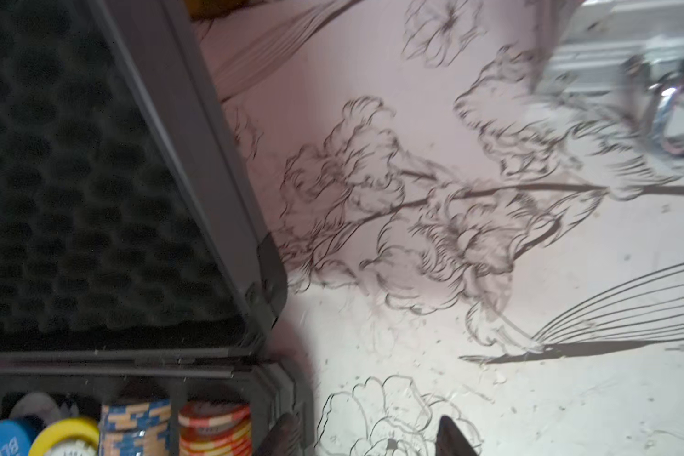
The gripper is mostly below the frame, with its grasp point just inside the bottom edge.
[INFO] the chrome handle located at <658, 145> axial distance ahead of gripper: 11.3 centimetres
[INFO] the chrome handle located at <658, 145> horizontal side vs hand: right
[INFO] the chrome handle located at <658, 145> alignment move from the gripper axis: right 15.9 centimetres, up 6.3 centimetres
